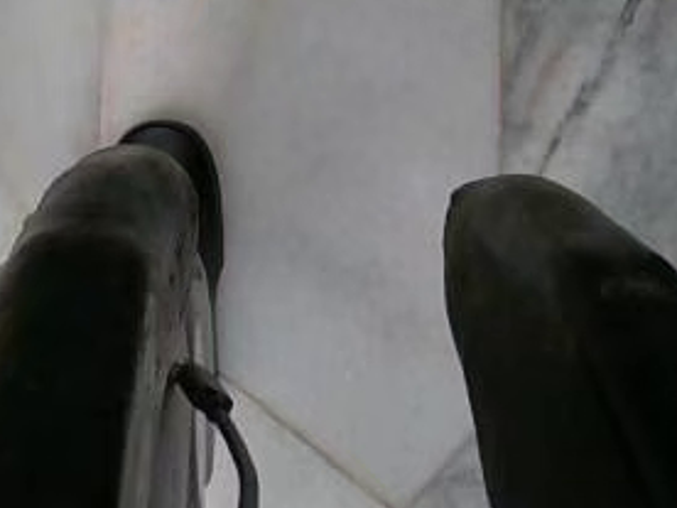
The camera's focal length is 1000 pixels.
Relative to the camera, the spot at 30,15 sits at a depth of 60 centimeters.
The picture puts the spot at 288,496 at a depth of 69 centimeters.
In camera coordinates, the spot at 96,89 has a depth of 61 centimeters.
The camera is separated from the spot at 643,182 by 67 centimeters.
distance from the spot at 30,15 to the spot at 231,224 is roughly 19 centimeters
The spot at 288,496 lies at a distance from the spot at 643,182 of about 32 centimeters.
